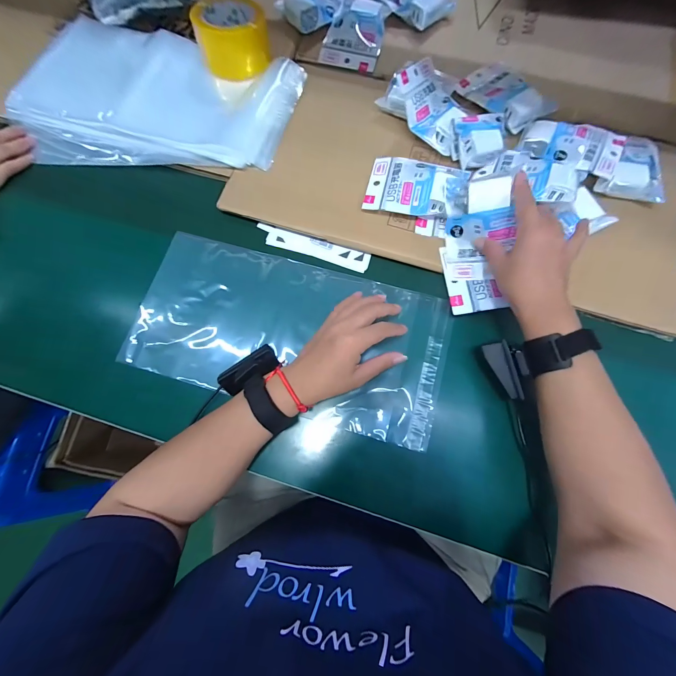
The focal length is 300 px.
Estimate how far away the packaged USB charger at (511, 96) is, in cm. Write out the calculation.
Endpoints: (455, 88), (556, 107)
Real size ≈ 16.1 cm
Size in the image = √((556 − 455)² + (107 − 88)²) = 103 px
Depth = focal length × real size ÷ size in the image = 300 × 16.1 ÷ 103 = 46.9 cm
